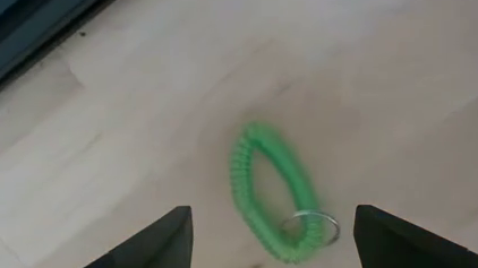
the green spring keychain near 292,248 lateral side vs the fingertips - Right
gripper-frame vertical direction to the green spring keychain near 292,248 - Down
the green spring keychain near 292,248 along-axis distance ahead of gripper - 1.2 in
